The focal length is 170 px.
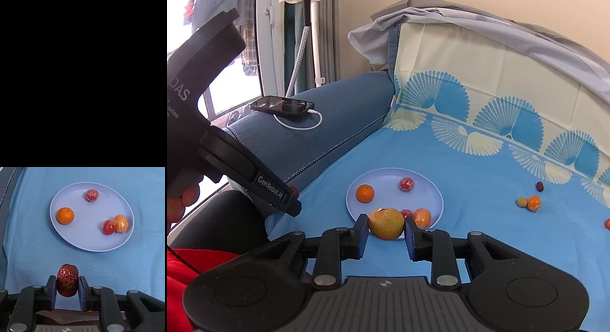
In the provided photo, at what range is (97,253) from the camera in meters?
0.357

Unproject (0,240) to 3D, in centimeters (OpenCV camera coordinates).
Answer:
(-16.8, -1.8, 30.9)

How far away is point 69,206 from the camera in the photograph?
39.6 centimetres

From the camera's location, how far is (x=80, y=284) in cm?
12.6

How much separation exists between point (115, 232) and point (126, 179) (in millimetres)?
217

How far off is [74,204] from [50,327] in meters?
0.368

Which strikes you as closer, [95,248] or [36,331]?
[36,331]

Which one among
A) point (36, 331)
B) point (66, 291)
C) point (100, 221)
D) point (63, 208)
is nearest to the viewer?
point (36, 331)

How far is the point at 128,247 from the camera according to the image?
0.375m

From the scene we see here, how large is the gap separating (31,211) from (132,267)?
26.8cm

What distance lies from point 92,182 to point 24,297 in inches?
15.48

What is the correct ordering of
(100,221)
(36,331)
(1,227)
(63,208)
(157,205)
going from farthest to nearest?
(157,205)
(100,221)
(63,208)
(1,227)
(36,331)

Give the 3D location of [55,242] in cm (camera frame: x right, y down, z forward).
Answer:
(-5.8, -1.6, 35.3)

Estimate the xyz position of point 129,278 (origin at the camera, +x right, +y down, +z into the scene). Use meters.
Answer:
(0.101, 0.062, 0.343)

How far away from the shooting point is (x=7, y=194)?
13.92 inches

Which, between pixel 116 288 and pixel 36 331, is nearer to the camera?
pixel 36 331

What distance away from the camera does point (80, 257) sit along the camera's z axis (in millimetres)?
348

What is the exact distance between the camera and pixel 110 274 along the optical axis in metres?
0.342

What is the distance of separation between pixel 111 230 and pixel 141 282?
0.134 meters

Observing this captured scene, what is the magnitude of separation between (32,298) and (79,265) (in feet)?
0.839

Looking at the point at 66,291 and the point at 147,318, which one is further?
the point at 66,291

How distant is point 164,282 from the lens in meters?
0.348

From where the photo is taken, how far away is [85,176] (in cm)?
46.5
